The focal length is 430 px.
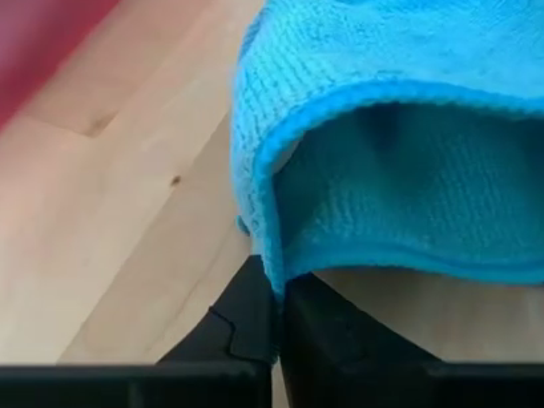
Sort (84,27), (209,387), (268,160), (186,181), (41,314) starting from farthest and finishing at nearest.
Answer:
(84,27)
(186,181)
(41,314)
(268,160)
(209,387)

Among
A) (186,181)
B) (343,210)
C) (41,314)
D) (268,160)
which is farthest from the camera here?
(186,181)

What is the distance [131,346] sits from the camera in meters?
0.124

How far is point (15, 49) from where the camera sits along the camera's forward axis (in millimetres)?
181

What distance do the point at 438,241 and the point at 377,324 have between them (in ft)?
0.156

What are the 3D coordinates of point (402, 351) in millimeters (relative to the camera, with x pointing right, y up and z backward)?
(18, -21, -63)

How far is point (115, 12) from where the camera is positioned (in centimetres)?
22.7

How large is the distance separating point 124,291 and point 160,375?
0.354 feet

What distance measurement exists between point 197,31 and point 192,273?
0.423 ft

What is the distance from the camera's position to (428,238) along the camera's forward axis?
110mm

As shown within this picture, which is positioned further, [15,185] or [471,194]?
[15,185]

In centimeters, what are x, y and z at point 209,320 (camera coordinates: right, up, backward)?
(-1.0, -1.9, -7.0)

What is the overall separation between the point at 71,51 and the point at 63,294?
0.136 meters

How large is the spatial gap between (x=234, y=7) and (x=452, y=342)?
18.0 cm

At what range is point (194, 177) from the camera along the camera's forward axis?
0.157 m

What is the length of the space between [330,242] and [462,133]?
0.051m

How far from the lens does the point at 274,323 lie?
8.3cm

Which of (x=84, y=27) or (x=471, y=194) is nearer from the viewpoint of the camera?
(x=471, y=194)

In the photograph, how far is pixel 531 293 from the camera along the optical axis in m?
0.123

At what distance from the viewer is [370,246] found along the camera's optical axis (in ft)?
0.339

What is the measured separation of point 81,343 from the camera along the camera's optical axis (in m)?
0.126

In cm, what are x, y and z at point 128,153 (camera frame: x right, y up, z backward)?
(-5.8, 2.0, -16.8)

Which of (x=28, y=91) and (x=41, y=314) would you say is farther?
(x=28, y=91)
